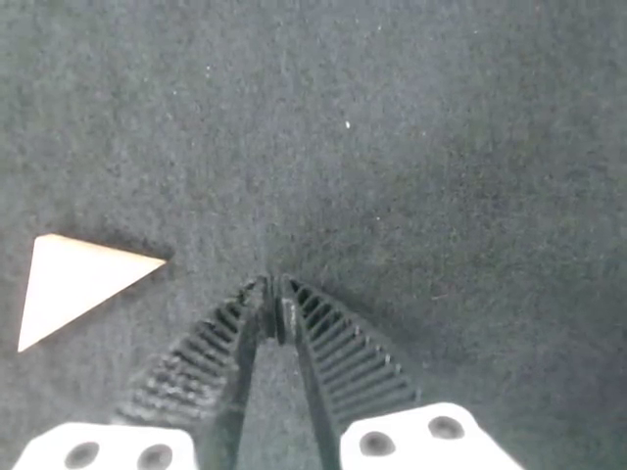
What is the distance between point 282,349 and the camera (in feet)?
0.440

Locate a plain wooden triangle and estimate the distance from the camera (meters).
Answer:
(71,283), 0.126 meters

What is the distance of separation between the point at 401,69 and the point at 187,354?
9.5cm

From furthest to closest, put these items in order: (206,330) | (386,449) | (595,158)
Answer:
(595,158) → (206,330) → (386,449)

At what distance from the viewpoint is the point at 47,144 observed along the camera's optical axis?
0.431 ft

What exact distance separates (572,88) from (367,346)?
0.096 m

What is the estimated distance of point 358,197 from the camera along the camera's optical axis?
0.130 m

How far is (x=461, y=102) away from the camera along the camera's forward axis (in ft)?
0.417

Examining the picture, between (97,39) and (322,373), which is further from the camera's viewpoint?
(97,39)

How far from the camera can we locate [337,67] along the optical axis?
0.127 meters

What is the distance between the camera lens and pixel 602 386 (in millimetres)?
133

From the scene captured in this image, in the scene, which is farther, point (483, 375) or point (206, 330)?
point (483, 375)

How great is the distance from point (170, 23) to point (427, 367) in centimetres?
12.5

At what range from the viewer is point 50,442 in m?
0.070

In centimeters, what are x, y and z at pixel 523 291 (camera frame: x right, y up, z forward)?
(6.3, -1.9, 13.1)

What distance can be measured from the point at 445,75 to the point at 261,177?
0.197ft

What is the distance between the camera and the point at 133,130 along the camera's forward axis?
0.130m

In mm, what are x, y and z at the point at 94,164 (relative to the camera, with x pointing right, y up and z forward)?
(-63, 19, 131)
